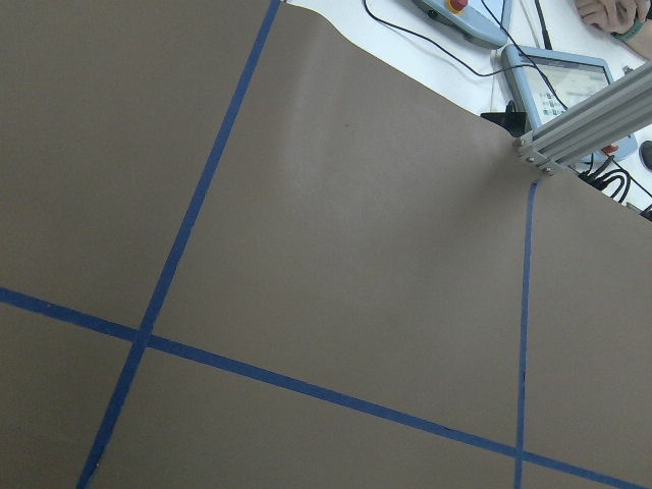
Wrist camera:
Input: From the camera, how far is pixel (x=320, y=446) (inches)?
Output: 16.1 in.
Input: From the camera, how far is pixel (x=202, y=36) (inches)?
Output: 18.8 in.
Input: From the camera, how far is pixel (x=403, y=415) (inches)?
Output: 17.9 in.
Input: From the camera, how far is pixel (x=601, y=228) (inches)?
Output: 26.9 in.
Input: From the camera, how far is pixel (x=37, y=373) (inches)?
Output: 13.1 in.
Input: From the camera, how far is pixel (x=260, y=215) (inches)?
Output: 17.6 in.
